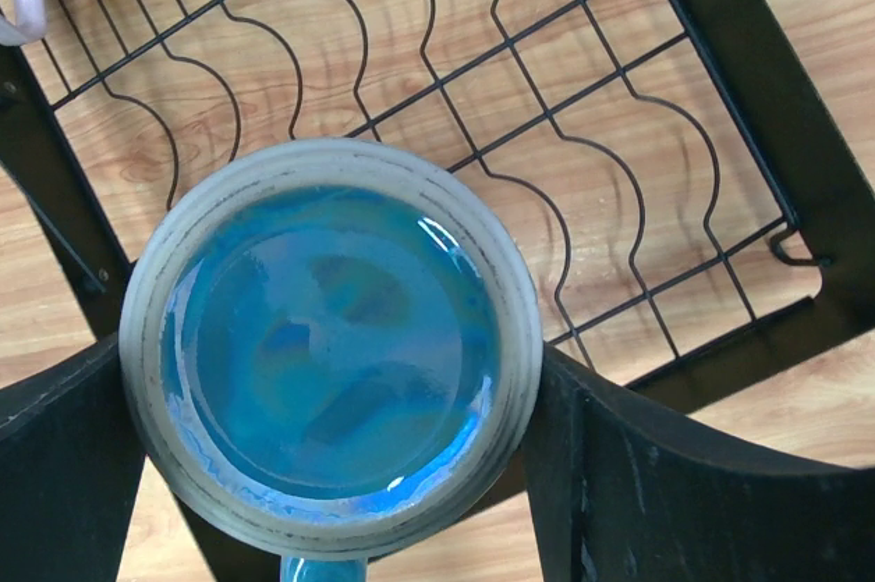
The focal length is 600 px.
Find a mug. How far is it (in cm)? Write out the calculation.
Position in the image: (329, 322)
Endpoints: (178, 495), (483, 201)
Apparent size = √((483 - 178)² + (495 - 201)²) = 424 px
True size ≈ 8.1 cm
Depth = focal length × true size / apparent size = 600 × 8.1 / 424 = 11.5 cm
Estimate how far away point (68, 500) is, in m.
0.099
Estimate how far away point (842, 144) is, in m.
0.205
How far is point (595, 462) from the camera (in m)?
0.091
